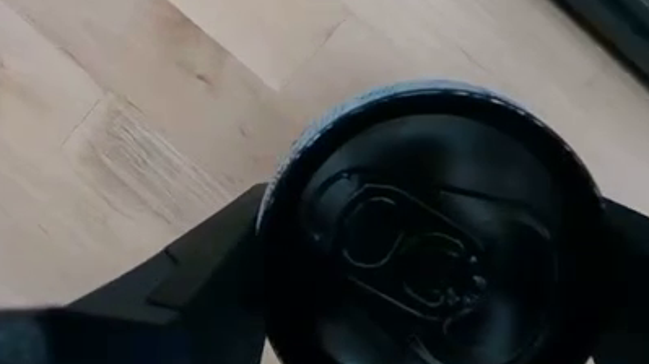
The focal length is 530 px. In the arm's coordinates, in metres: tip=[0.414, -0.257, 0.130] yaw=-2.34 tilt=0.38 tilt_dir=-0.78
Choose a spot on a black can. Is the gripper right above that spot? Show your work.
Black can: at (433, 242)
Where the gripper would land: (420, 197)
Offset right in the image ≈ -0.001 m
Offset up in the image ≈ -0.004 m
Image right, in the arm's axes = (cos(yaw), sin(yaw)) = (cos(-2.34), sin(-2.34)) = (-0.696, -0.718)
Image up, in the arm's axes = (-sin(yaw), cos(yaw)) = (0.718, -0.696)
Move = offset right × image right + offset up × image up = -0.001 × (-0.696, -0.718) + (-0.004) × (0.718, -0.696) = (-0.002, 0.004) m
Goal = tip + move = (0.414, -0.257) + (-0.002, 0.004) = (0.412, -0.253) m
Distance to move = √((-0.002)² + 0.004²) = 0.004 m
Lined up (within 0.02 m)? 0.004 < 0.02, so yes
